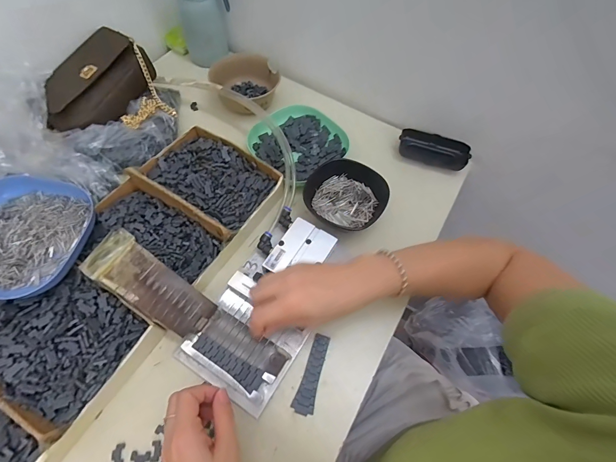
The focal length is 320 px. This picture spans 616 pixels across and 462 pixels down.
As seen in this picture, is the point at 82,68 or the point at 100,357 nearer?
the point at 100,357

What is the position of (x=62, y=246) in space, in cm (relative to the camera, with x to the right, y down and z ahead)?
(-28.1, 1.8, 37.1)

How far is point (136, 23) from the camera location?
57.4cm

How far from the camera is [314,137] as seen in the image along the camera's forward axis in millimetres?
526

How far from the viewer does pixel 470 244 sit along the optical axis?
36.0 cm

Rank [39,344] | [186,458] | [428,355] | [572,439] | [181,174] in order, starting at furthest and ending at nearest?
[428,355] > [181,174] > [39,344] > [186,458] > [572,439]

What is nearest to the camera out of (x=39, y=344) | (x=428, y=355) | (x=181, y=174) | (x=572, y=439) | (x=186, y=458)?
(x=572, y=439)

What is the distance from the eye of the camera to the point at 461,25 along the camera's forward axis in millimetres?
384

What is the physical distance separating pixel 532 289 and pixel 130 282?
1.358 ft

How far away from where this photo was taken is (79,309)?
348mm

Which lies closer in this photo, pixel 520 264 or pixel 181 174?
pixel 520 264

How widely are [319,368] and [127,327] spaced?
0.716 feet

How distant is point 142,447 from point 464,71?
22.00 inches

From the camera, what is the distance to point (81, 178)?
405 millimetres

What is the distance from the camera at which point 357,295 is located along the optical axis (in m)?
0.317

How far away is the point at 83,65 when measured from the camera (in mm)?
464

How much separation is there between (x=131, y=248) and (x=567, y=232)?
17.50 inches

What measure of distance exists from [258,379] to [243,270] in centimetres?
13.1

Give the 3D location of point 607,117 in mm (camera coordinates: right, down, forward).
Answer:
(193, -73, 209)

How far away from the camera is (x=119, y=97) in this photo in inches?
18.83

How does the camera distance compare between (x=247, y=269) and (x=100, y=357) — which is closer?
(x=100, y=357)

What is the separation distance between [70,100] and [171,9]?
0.896 ft

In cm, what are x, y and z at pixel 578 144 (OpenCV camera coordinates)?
(22.1, -7.1, 26.4)
